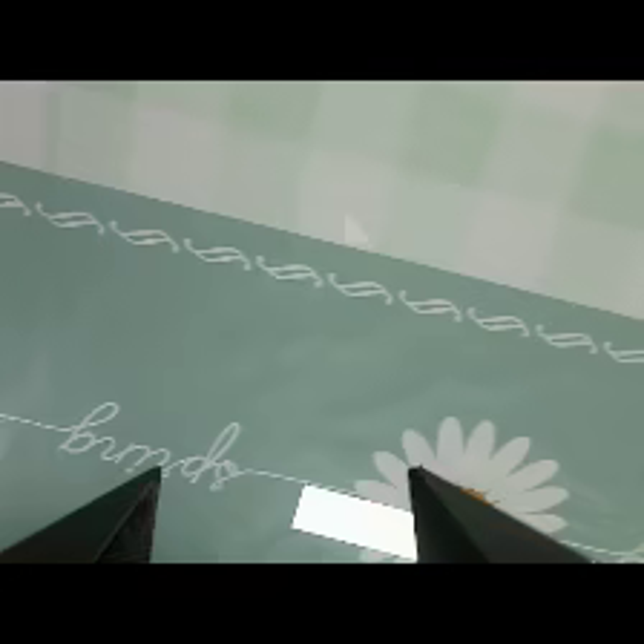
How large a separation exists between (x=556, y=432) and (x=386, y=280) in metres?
0.13

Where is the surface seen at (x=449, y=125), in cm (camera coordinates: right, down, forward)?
(7.8, -10.7, 30.2)

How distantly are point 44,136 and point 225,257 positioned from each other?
100mm

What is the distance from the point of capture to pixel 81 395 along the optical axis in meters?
0.36

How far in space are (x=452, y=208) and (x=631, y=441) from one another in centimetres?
16.1

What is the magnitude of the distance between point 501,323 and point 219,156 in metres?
0.16

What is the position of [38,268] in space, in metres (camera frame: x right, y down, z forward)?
(-0.122, -0.045, 0.333)

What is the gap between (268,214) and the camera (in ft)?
1.04

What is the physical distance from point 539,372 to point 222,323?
6.52 inches

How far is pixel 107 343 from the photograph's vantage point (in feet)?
1.14

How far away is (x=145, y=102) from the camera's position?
0.30 m

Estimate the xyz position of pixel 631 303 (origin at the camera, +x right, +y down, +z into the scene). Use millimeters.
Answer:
(174, -27, 328)

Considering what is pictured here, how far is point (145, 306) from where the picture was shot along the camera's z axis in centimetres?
33.8

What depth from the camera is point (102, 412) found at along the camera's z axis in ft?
1.19

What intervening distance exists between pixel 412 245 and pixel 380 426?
0.326ft

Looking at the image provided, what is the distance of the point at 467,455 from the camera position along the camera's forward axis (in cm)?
36.2

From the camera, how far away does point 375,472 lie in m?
0.37

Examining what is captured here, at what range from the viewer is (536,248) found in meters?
0.32
